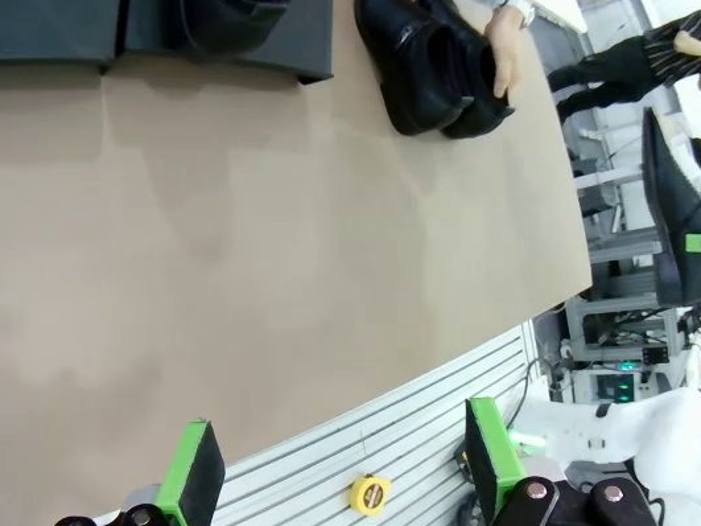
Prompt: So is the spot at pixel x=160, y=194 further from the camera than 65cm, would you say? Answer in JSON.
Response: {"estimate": false}

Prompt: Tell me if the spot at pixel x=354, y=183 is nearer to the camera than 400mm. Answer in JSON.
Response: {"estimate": false}

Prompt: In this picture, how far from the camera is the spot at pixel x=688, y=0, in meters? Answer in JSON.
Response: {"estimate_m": 2.698}

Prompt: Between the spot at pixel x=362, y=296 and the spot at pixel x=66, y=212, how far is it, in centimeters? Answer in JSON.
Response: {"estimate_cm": 32.3}

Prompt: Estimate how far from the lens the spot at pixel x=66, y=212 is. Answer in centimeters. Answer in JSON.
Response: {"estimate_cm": 34.7}

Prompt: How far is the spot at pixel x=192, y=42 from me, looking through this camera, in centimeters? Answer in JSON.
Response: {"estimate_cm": 32.6}

